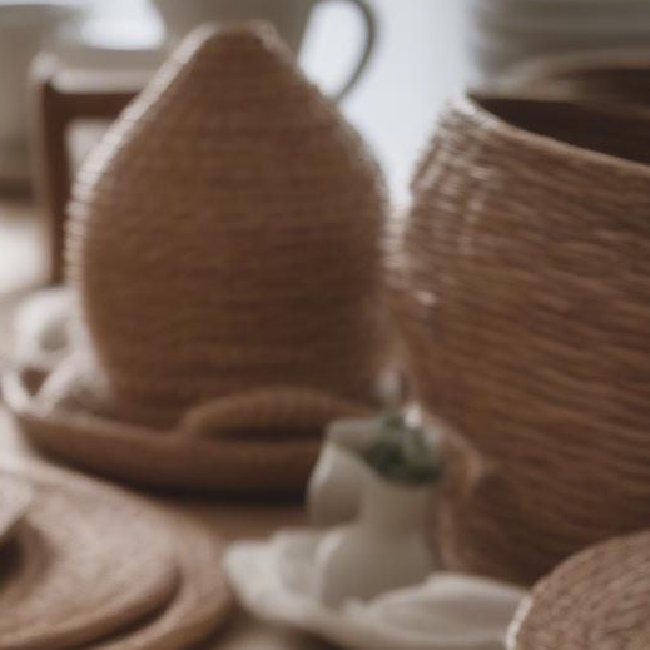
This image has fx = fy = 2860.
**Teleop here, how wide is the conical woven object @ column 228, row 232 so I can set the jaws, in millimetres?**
~177 millimetres

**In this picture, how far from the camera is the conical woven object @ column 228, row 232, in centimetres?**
~136.9 centimetres

